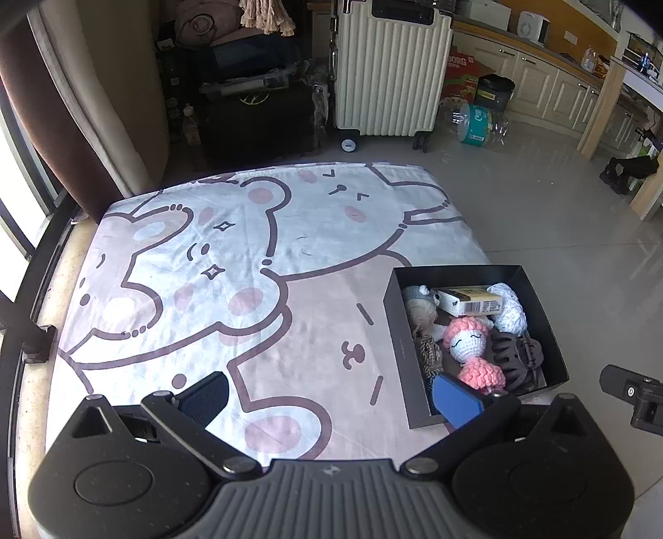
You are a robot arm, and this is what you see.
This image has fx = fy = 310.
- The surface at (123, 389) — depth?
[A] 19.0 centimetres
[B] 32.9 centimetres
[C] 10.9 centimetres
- [B]
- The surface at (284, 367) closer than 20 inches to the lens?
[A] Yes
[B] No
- [A]
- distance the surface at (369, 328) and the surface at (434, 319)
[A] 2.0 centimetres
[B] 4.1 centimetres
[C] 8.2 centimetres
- [C]
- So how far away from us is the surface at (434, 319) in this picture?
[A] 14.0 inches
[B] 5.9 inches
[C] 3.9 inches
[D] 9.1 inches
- [A]
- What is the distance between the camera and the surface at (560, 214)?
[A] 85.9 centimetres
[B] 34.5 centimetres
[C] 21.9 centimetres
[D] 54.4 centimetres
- [A]
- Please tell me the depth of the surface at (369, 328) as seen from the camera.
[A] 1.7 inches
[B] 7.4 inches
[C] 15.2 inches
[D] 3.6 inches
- [C]
